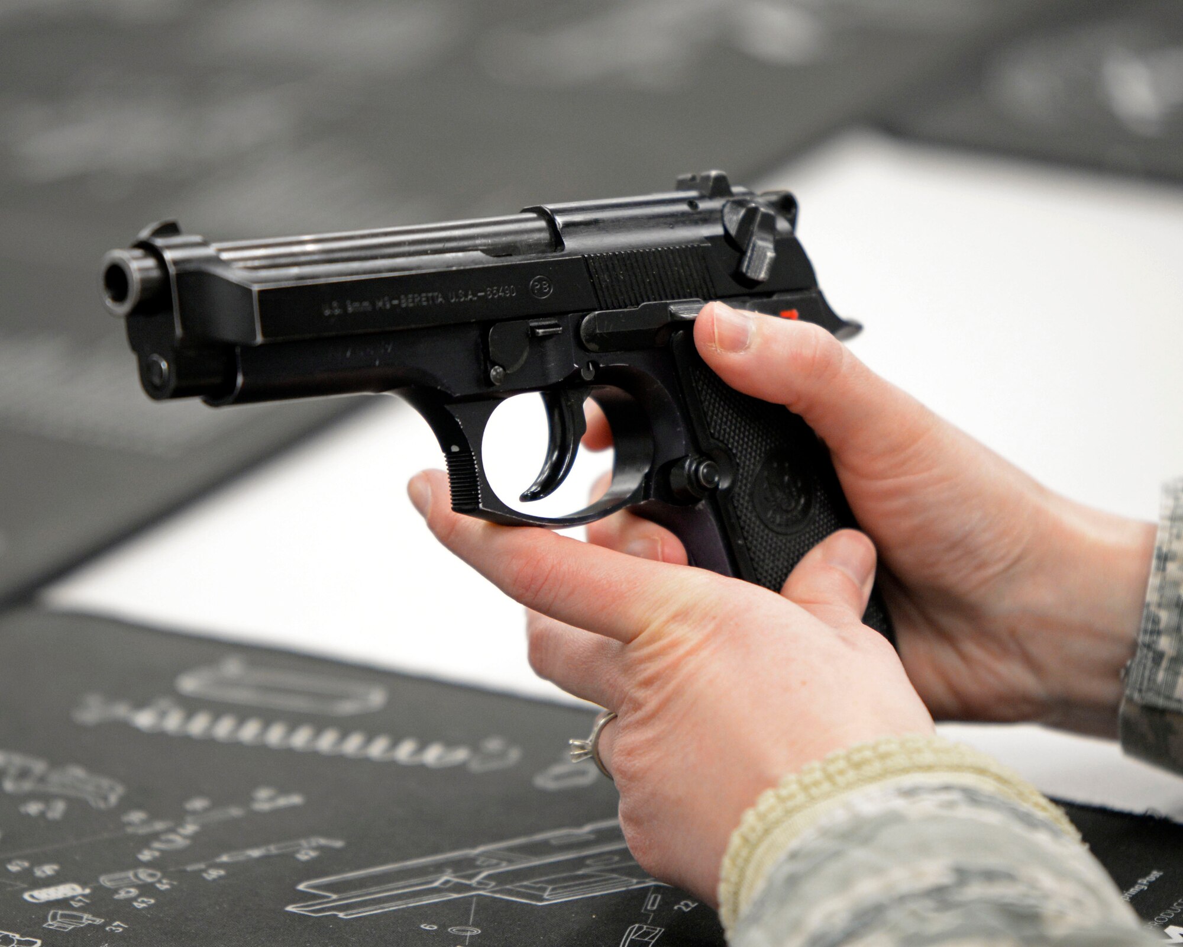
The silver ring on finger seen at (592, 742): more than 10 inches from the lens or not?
yep
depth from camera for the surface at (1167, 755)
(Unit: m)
It's roughly 0.58 meters from the lens.
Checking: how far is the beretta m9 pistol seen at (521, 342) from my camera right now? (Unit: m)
Approximately 0.53 meters.
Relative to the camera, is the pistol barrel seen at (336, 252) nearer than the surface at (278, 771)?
yep
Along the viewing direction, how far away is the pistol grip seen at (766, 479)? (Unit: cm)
I'd say 57 centimeters.
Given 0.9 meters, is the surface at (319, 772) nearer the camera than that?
yep
